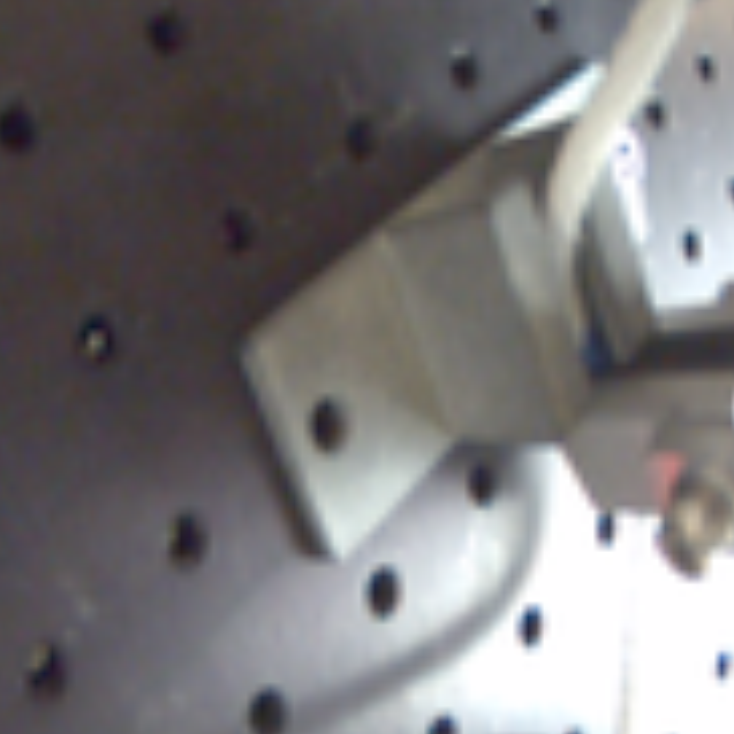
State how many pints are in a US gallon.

Eight pints

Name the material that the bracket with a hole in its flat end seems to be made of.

Metal

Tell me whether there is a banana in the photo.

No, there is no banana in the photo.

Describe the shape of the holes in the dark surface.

Round

What depth does the camera see the spot at <633, 334> at? No need to be exact. Don't use digits.

One hundred thirty millimetres.

